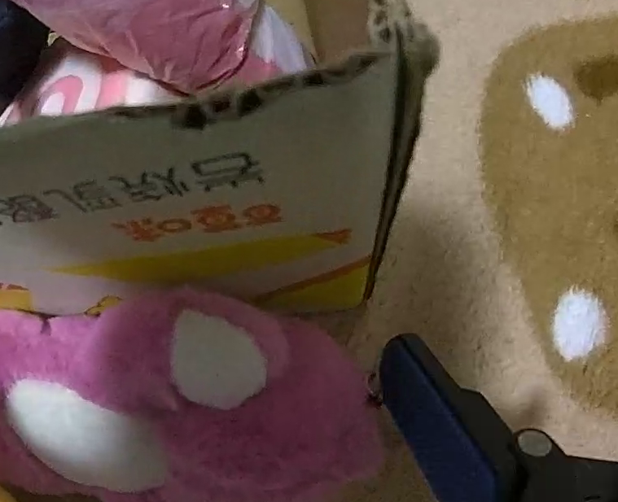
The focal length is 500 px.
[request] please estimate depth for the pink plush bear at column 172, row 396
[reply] Its depth is about 0.094 m.
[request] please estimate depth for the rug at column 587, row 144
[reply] Its depth is about 0.158 m.
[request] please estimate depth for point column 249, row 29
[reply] Its depth is about 0.116 m.
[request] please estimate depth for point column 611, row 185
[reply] Its depth is about 0.152 m.
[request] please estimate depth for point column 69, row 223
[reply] Its depth is about 0.066 m.
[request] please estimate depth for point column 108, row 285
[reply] Its depth is about 0.098 m.
